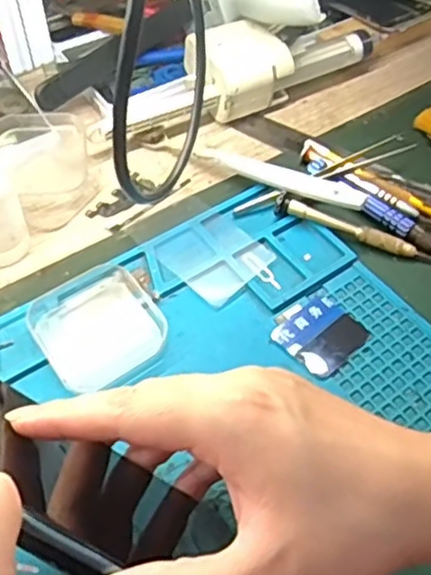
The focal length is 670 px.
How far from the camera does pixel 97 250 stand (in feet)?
1.406

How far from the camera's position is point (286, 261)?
16.33 inches

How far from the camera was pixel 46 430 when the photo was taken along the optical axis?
0.858ft

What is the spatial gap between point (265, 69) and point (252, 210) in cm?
11.4

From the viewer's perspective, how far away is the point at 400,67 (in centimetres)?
55.2

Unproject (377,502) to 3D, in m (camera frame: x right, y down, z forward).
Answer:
(0.056, 0.074, 0.238)

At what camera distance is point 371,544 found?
9.21 inches

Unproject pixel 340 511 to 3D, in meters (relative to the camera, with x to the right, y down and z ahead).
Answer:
(0.043, 0.075, 0.234)

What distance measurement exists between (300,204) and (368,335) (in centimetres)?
9.9

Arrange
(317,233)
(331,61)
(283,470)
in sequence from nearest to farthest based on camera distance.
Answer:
(283,470) → (317,233) → (331,61)

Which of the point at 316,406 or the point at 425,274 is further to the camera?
the point at 425,274

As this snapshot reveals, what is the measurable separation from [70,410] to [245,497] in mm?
73

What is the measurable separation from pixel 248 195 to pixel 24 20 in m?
0.236

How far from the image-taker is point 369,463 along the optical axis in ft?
0.798

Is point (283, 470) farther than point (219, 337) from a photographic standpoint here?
No

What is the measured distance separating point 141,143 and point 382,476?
31.9cm

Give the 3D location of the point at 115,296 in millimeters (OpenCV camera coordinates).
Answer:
(-59, 4, 400)

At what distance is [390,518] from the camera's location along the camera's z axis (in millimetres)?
237

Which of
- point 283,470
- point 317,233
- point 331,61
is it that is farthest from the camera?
point 331,61

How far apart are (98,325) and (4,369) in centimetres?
5.4

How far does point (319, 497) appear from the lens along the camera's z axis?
0.767 feet

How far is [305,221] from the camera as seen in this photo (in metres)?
0.435
